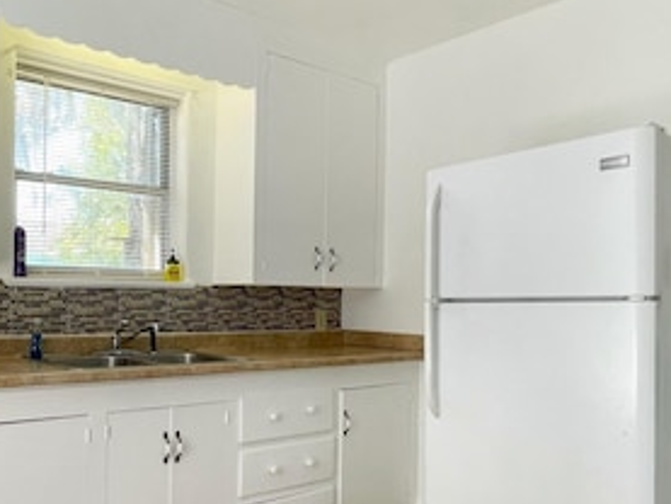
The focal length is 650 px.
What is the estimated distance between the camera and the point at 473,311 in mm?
2407

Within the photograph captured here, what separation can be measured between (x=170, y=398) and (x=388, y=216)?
6.09 feet

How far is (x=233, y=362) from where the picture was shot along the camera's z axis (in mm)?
2653

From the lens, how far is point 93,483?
2.10 m

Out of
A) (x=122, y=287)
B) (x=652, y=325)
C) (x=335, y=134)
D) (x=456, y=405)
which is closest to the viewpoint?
(x=652, y=325)

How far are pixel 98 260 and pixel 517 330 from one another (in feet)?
5.96

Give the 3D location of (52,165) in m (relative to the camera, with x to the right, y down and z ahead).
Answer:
(-1.28, -0.39, 2.78)

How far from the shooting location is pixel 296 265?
11.0 ft

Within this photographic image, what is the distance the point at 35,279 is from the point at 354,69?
204cm

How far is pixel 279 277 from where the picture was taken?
3262mm

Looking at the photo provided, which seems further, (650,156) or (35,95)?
(35,95)

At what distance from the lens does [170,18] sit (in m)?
2.82

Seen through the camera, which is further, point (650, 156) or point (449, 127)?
point (449, 127)

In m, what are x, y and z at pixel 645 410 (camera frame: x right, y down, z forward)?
(0.84, 0.46, 2.04)

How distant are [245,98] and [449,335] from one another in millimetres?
1548

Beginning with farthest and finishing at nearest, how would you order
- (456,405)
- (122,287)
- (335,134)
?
(335,134) > (122,287) > (456,405)

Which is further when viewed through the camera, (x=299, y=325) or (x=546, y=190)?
(x=299, y=325)

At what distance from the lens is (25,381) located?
189 centimetres

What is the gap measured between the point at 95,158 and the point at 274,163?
2.86 ft

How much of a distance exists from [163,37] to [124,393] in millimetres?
1536

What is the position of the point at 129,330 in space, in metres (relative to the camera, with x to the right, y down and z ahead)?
(-0.97, 0.37, 2.91)

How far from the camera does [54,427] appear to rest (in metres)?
2.00

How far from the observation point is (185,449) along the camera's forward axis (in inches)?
94.0
